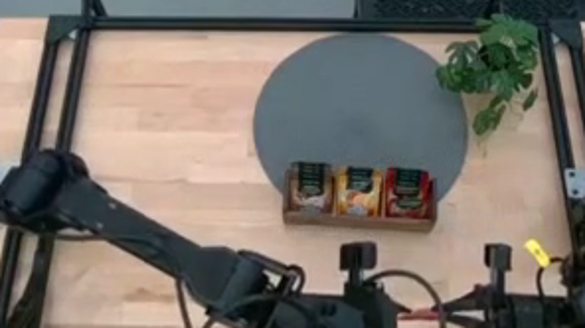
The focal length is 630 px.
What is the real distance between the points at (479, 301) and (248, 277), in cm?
31.1
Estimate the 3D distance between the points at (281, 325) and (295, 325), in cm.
2.9
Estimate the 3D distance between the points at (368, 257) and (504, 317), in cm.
20.7
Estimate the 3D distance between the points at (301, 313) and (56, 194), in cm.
30.9
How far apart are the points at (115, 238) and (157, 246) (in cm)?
4.2
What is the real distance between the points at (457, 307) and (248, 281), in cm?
29.0
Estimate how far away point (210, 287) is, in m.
0.643
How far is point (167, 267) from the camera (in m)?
0.645
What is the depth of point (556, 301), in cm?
78.9
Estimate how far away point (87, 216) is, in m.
0.641
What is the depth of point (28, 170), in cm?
68.8
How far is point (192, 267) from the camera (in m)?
0.649
